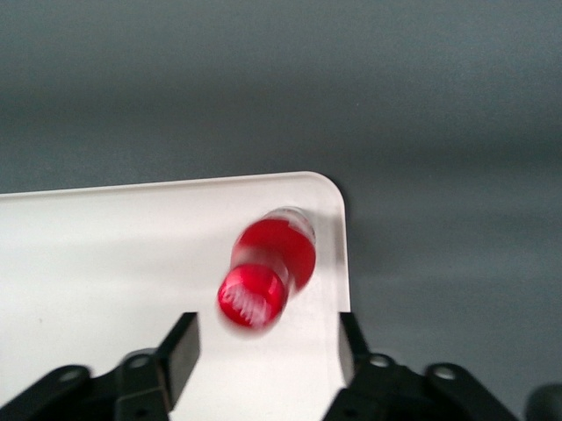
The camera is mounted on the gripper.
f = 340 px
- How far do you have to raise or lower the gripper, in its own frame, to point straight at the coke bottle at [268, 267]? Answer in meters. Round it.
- 0.02m up
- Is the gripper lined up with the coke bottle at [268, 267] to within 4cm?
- yes
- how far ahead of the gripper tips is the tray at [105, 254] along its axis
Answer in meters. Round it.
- 0.17m
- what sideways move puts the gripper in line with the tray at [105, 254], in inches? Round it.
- 6in to the left
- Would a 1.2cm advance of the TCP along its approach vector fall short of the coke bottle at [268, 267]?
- yes
